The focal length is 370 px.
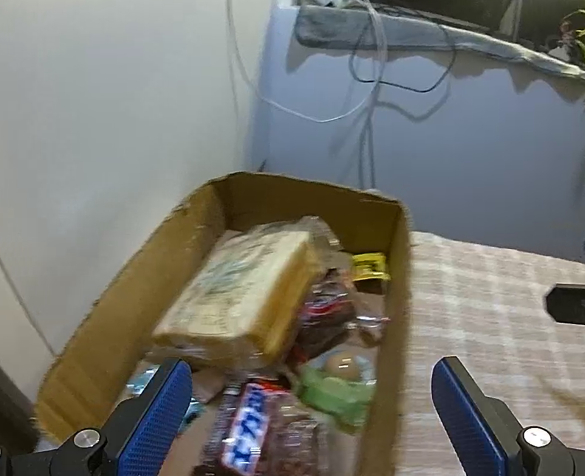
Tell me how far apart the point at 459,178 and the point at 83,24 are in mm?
719

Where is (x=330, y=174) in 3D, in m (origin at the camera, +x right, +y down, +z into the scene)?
(0.080, -0.135, 0.782)

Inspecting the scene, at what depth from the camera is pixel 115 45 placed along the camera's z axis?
22.9 centimetres

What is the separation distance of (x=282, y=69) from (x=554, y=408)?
682mm

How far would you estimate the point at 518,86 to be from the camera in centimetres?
58.3

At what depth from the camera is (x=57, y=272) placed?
21.4 centimetres

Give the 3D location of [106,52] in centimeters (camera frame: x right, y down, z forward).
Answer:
(-13.4, -13.4, 22.2)

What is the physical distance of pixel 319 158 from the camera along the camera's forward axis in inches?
30.15

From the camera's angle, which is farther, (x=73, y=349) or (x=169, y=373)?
(x=73, y=349)

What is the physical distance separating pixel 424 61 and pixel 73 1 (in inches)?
23.77

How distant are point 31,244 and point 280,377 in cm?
17.0

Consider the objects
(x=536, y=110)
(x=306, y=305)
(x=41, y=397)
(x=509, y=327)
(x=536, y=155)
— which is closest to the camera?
(x=41, y=397)

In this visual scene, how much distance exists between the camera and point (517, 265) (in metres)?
0.334

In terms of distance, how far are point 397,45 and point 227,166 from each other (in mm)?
380

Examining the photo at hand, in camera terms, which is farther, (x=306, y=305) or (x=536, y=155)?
(x=536, y=155)

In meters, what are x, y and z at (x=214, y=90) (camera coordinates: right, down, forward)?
(-0.099, -0.185, 0.438)

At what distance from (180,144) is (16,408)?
0.978ft

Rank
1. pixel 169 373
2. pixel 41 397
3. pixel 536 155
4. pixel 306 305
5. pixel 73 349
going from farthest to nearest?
1. pixel 536 155
2. pixel 306 305
3. pixel 73 349
4. pixel 41 397
5. pixel 169 373

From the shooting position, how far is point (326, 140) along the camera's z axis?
741mm

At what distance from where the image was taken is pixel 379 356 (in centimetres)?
23.8

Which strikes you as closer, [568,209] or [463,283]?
[463,283]

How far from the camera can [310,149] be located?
0.759m

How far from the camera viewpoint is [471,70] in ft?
1.948
